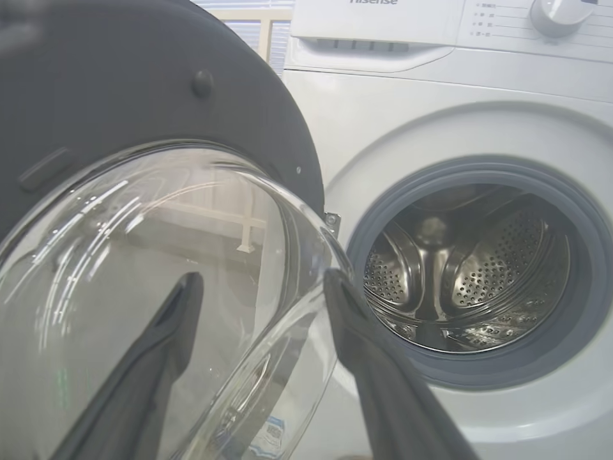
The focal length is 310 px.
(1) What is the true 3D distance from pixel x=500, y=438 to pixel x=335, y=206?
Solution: about 39.8 cm
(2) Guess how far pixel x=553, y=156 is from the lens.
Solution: about 36.3 cm
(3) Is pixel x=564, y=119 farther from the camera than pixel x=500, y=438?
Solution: nope
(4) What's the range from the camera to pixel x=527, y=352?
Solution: about 44.3 cm
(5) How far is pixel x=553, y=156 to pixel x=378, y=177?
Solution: about 18.2 cm
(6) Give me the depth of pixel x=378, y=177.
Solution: about 40.6 cm
